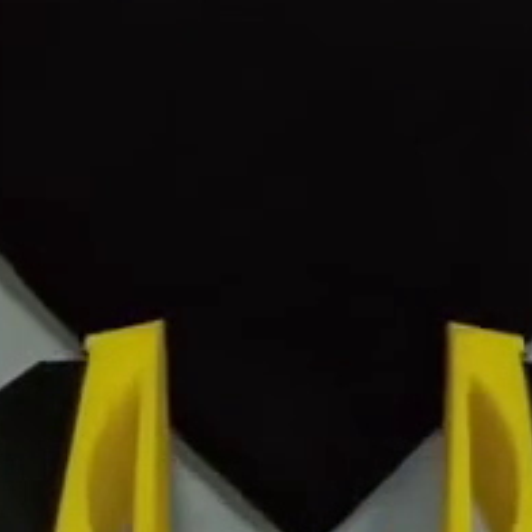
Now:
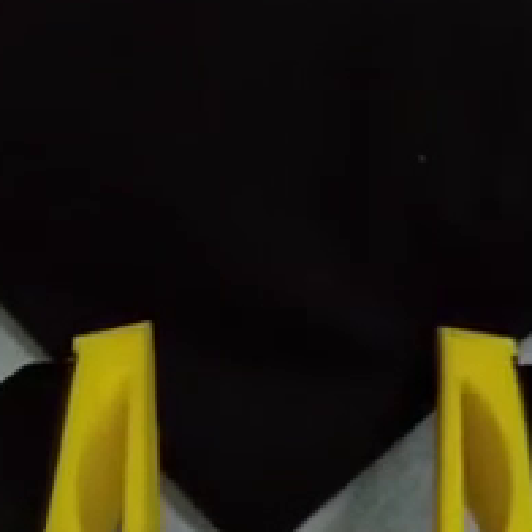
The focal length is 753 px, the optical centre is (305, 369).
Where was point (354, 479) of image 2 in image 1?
[399, 469]
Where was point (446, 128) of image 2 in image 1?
[455, 141]
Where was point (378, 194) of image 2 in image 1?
[399, 204]
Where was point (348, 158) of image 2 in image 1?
[370, 175]
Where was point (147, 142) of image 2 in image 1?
[193, 174]
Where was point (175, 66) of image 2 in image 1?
[212, 106]
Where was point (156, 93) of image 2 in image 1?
[197, 131]
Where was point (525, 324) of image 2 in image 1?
out of view
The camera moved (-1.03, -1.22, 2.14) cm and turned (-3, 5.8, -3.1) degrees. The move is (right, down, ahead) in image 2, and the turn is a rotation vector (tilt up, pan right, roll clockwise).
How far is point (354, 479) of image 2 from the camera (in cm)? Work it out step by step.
Same point in image 1: (399, 469)
Lens distortion: small
Corrected for the turn = (399, 469) rotated by (3, -5.8, 3.1) degrees = (318, 431)
Parallax in y = 431 - 479 = -48 px
Pixels from centre = 431 - 369 = 62 px
Depth = (focal length · move down - pixels from centre · move ahead) / parallax = (753 · (-1.22) - 62 · 2.14) / (-48) = (-918.66 - 132.68) / (-48) = -1051.34 / (-48) = 21.9 cm
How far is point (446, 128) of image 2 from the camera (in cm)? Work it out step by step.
Same point in image 1: (455, 141)
Lens distortion: too large to triangulate
Estimated depth ≈ 18.2 cm
